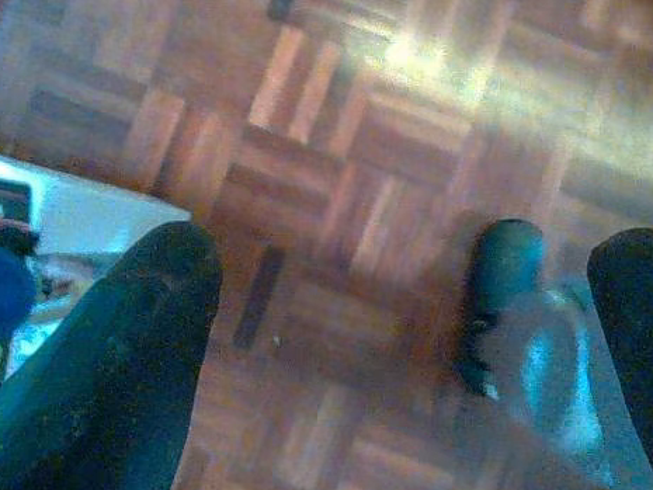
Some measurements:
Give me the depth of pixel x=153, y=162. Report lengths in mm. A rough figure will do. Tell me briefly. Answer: About 658mm.
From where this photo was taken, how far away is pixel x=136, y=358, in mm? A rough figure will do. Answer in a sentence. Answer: The camera is 68mm from pixel x=136, y=358.
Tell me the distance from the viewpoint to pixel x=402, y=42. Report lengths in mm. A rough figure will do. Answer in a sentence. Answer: That's 629mm.
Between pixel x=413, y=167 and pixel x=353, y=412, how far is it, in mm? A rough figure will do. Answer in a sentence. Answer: I'd say 286mm.
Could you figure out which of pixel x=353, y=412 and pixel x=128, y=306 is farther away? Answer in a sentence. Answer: Pixel x=353, y=412 is further.
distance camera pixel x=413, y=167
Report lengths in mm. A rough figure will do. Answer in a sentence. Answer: That's 633mm.
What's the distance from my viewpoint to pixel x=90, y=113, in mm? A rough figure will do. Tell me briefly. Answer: 661mm, roughly.
